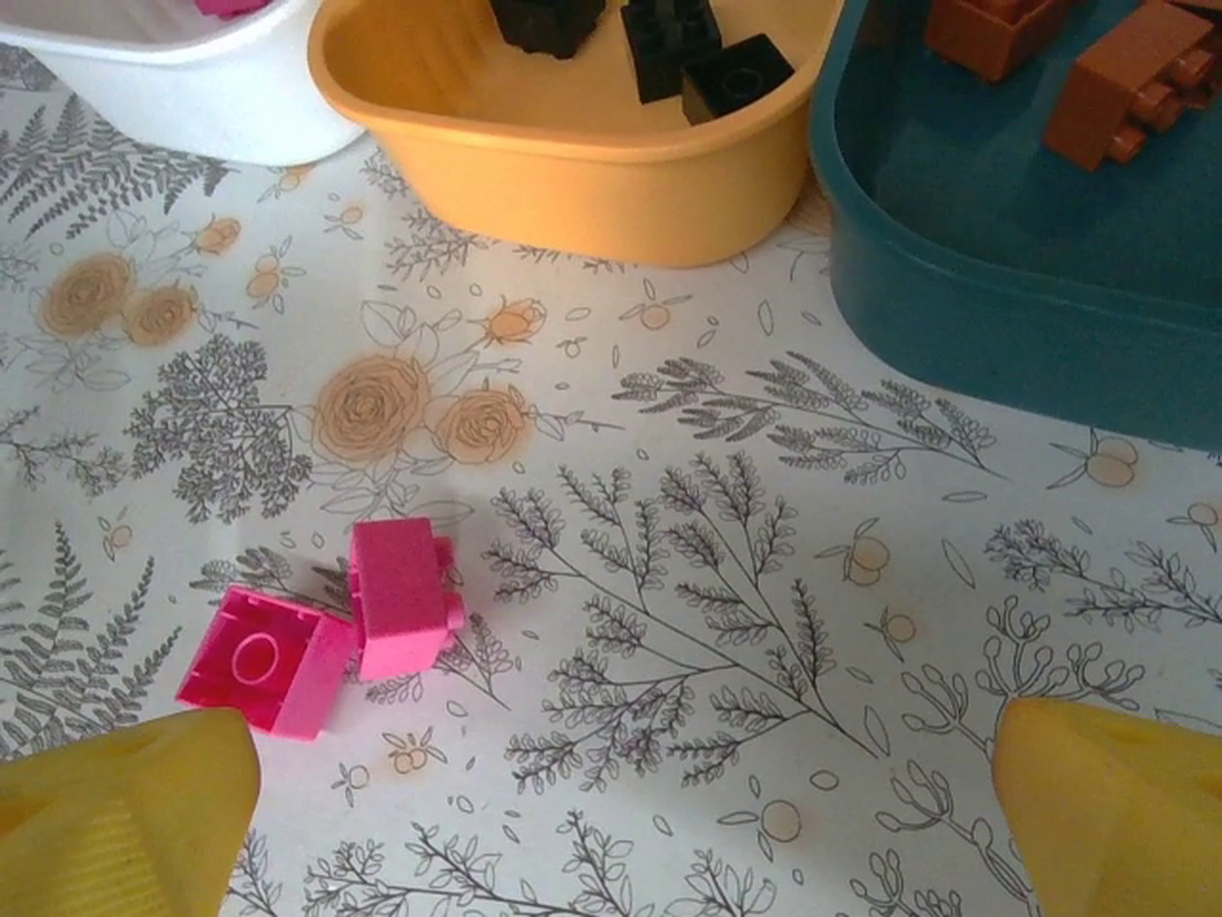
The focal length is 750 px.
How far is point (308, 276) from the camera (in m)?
0.277
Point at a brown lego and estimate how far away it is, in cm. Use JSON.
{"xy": [1131, 81], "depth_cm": 20.0}
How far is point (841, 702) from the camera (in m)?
0.181
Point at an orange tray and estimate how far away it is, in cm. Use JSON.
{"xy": [524, 148], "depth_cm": 19.3}
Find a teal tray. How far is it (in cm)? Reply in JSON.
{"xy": [1016, 277], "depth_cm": 14.4}
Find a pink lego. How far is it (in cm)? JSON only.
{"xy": [270, 660], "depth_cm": 19.1}
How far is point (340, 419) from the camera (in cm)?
24.6
